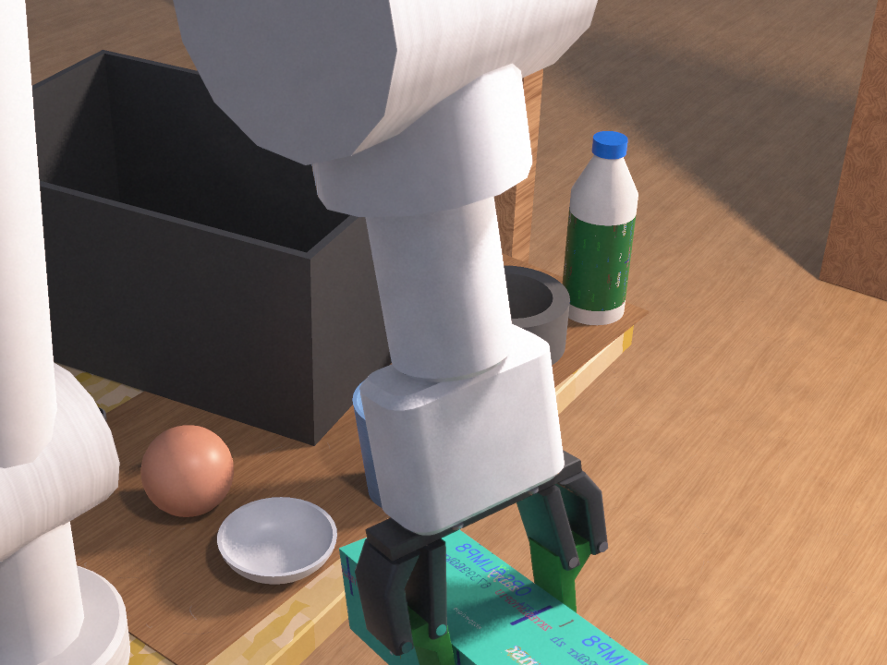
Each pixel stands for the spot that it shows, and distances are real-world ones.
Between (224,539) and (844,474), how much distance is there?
175.9cm

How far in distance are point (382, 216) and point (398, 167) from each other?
1.8cm

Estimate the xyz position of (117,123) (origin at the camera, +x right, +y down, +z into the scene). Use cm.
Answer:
(-32.2, -20.7, 134.0)

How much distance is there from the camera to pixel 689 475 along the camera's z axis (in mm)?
2453

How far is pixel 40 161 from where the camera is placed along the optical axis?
1259mm

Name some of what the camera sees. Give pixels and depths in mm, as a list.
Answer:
- ball [187, 471]: 957 mm
- bowl [277, 539]: 974 mm

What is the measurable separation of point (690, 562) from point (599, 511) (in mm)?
1786

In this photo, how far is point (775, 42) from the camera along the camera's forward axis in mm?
4340

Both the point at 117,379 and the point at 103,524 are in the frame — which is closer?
the point at 103,524

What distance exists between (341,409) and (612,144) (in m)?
0.32

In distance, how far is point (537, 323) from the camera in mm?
1148

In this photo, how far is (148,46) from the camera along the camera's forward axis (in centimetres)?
413.1

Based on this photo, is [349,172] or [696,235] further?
[696,235]

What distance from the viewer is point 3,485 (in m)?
0.74

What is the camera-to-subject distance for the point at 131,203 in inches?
54.52

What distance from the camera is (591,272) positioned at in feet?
3.97

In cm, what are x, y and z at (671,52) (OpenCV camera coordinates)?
(71.1, -87.6, 423.9)
